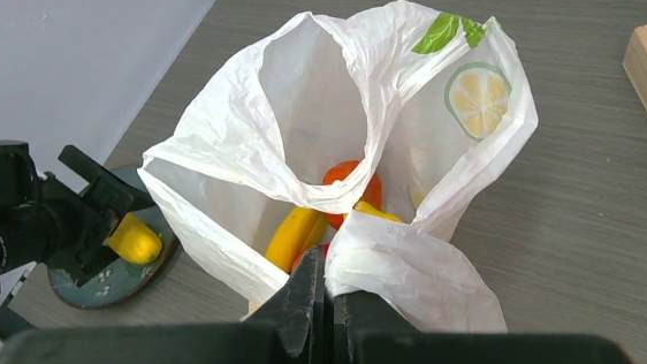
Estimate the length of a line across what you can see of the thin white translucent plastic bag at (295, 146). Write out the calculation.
Real size: about 19.5 cm
Endpoints: (176, 128), (495, 177)
Size in pixels = sqrt((495 - 176)^2 + (177 - 128)^2) = 323 px
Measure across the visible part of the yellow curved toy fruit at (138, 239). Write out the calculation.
Real size: about 4.6 cm
Endpoints: (123, 258), (148, 228)
Size in pixels = sqrt((148 - 123)^2 + (258 - 228)^2) = 39 px
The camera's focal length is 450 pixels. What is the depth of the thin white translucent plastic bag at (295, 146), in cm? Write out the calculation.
Distance from the camera = focal length * real size / size in pixels = 450 * 19.5 / 323 = 27.2 cm
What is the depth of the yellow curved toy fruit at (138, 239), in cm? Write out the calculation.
Distance from the camera = focal length * real size / size in pixels = 450 * 4.6 / 39 = 53.1 cm
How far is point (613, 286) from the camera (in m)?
0.413
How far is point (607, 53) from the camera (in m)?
0.518
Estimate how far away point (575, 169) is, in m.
0.471
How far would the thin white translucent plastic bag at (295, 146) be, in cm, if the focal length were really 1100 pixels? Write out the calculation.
Distance from the camera = focal length * real size / size in pixels = 1100 * 19.5 / 323 = 66.4 cm
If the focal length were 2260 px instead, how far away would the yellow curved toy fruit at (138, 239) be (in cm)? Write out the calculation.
Distance from the camera = focal length * real size / size in pixels = 2260 * 4.6 / 39 = 266.6 cm
